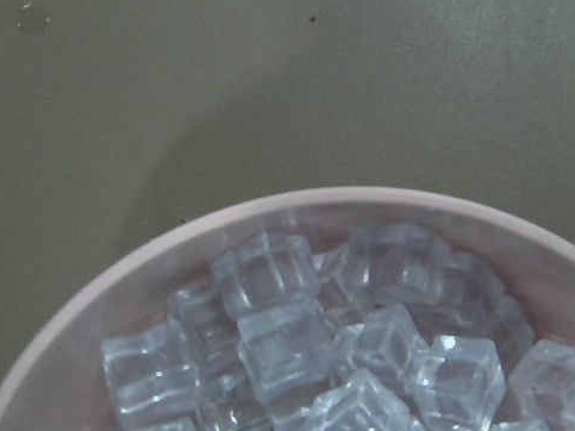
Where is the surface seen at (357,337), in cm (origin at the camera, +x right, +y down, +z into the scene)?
(2.2, 3.8, 16.7)

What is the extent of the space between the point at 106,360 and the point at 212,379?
3.2 centimetres

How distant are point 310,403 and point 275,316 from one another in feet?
0.10

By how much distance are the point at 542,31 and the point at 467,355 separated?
0.14 m

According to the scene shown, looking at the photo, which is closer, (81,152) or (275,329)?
(275,329)

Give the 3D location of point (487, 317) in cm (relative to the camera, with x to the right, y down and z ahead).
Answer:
(6.3, 3.2, 17.0)

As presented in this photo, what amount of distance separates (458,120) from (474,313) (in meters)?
0.09

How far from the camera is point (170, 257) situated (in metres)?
0.17

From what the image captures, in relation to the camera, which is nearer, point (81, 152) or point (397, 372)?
point (397, 372)

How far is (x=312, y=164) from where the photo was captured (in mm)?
227

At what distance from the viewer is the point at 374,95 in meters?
0.22

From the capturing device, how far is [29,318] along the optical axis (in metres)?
0.23

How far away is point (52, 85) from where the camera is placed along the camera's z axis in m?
0.23

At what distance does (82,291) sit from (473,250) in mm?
157

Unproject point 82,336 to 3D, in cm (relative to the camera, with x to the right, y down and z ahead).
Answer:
(-6.0, 3.6, 16.5)

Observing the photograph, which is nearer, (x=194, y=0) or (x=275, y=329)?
(x=275, y=329)

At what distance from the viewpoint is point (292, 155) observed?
0.745 feet

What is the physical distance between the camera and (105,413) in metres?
0.18

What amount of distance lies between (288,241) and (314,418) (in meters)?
0.05

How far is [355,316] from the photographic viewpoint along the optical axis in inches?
6.66

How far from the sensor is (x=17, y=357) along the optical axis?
236 millimetres
